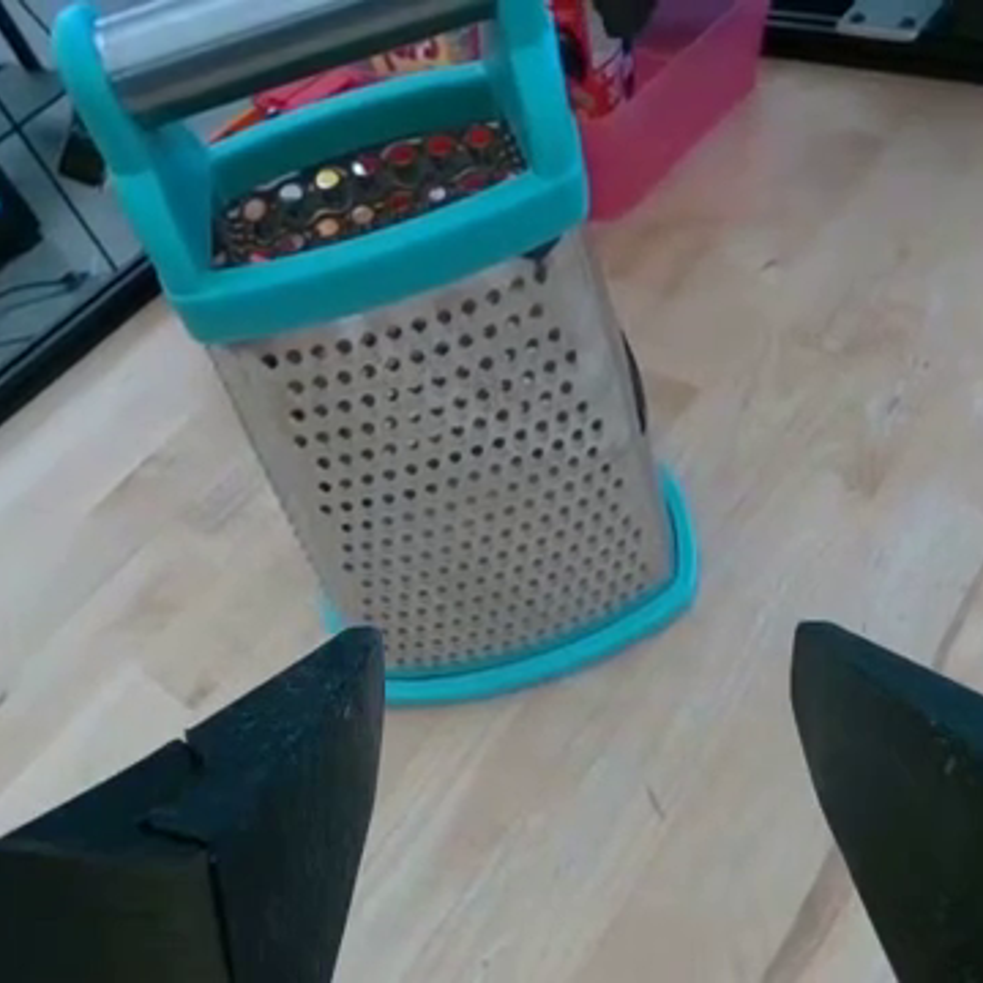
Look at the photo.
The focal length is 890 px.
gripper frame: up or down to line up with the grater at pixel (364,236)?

Up

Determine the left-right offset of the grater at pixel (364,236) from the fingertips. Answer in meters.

Left 0.044 meters

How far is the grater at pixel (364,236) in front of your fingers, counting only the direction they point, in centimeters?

About 12.6 centimeters

